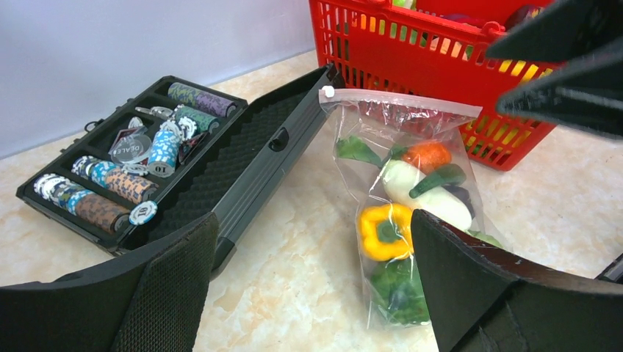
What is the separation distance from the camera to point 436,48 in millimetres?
441

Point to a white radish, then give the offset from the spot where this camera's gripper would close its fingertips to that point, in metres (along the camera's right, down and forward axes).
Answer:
[423,197], offset (0.130, 0.007, 0.237)

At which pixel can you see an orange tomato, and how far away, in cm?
[426,155], 44.0 cm

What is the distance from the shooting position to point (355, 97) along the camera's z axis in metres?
0.421

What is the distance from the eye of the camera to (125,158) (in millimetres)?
491

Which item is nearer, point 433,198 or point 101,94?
point 433,198

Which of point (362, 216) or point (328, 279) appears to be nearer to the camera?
point (362, 216)

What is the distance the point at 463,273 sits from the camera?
0.094m

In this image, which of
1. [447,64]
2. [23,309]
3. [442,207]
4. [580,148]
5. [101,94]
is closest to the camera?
[23,309]

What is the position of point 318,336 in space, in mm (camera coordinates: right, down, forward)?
(2, 200, 395)

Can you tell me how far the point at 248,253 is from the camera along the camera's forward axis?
0.464 m

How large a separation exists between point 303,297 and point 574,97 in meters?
0.359

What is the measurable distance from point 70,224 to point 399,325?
456 mm

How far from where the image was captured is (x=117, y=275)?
0.230ft

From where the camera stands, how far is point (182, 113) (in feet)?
1.793

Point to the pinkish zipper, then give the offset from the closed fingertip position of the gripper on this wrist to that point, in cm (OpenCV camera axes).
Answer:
(400,103), offset (11.5, -11.9, 28.3)

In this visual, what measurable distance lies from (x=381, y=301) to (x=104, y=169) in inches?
17.28

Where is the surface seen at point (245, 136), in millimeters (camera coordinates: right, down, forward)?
(-114, -63, 511)

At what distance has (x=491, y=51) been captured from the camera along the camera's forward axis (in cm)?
27.4

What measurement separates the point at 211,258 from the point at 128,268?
54 millimetres
